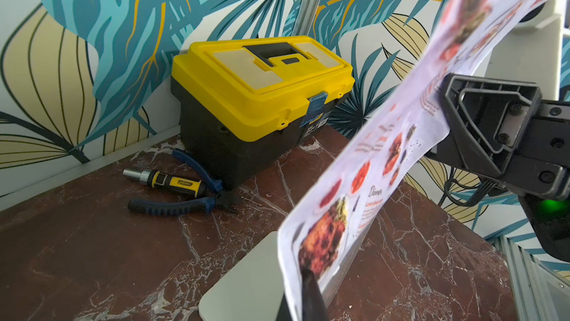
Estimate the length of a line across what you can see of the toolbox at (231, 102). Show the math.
True size ≈ 35.4 cm
Opposite edges: (182, 140), (315, 41)
Size in pixels = √((315 − 182)² + (140 − 41)²) = 166 px
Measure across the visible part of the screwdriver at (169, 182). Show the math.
True size ≈ 12.1 cm
Opposite edges: (123, 171), (205, 191)
Size in pixels = √((205 − 123)² + (191 − 171)²) = 84 px
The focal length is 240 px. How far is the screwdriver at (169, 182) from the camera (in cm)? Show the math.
Distance = focal length × true size ÷ size in pixels = 240 × 12.1 ÷ 84 = 34.6 cm
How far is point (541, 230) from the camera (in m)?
0.24
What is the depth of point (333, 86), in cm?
49.1
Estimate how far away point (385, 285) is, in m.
0.40
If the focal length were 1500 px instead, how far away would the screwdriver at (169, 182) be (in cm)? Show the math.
Distance = focal length × true size ÷ size in pixels = 1500 × 12.1 ÷ 84 = 216.1 cm
